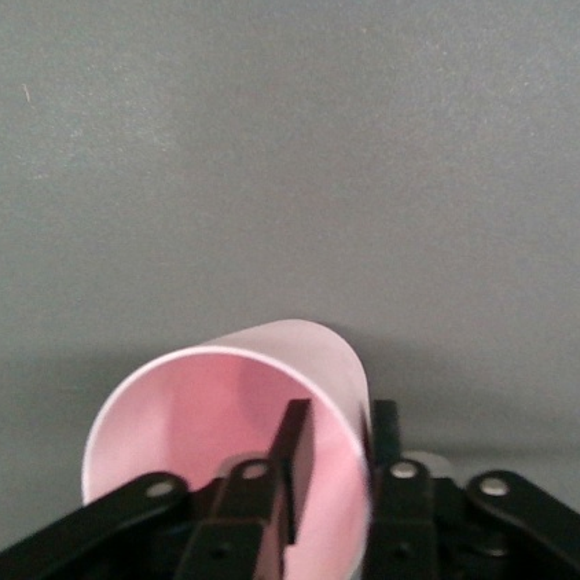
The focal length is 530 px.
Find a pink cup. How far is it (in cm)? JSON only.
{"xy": [204, 404], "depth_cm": 19.3}
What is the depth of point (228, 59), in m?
0.216
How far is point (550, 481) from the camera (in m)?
0.219
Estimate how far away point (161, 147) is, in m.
0.217
